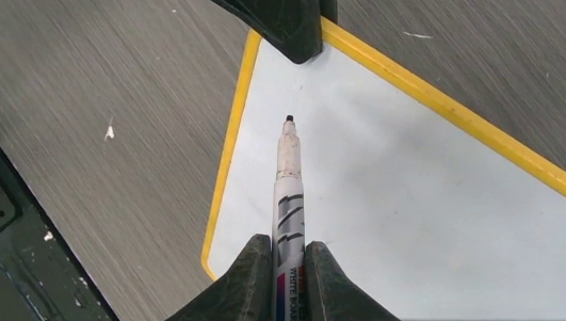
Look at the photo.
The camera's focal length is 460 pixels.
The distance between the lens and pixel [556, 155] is 15 in.
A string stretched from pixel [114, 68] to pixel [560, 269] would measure 16 in.
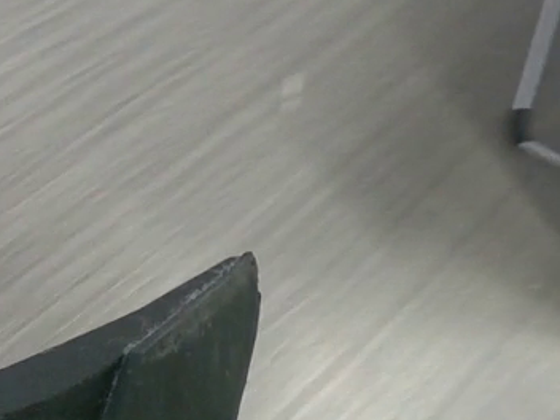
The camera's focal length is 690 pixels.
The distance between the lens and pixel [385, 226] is 17 in.
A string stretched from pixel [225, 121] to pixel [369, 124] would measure 3 in.
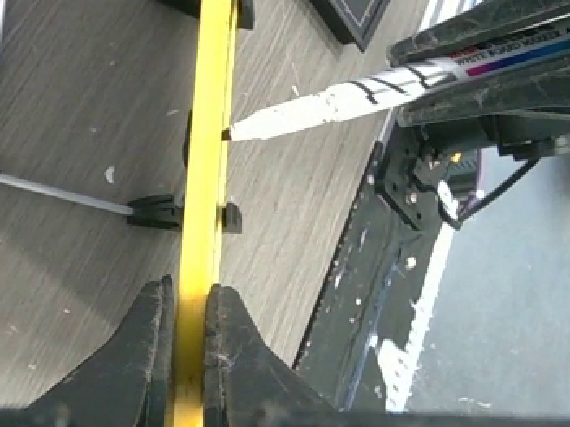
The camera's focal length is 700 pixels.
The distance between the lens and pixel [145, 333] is 4 in.
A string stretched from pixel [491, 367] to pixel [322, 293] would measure 10 in.
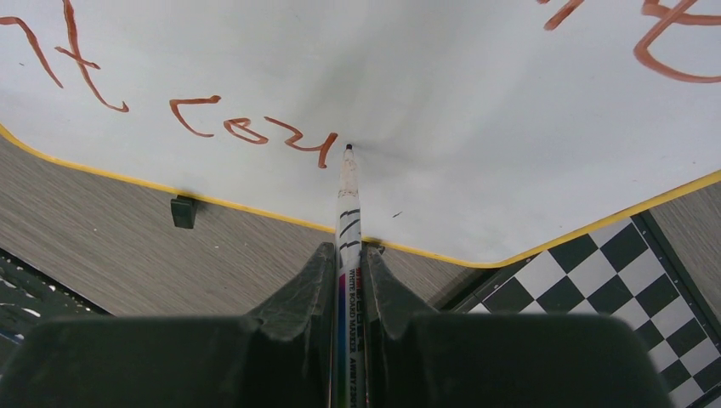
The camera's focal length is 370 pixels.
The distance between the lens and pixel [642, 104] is 5 in.
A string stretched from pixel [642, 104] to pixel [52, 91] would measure 10 in.
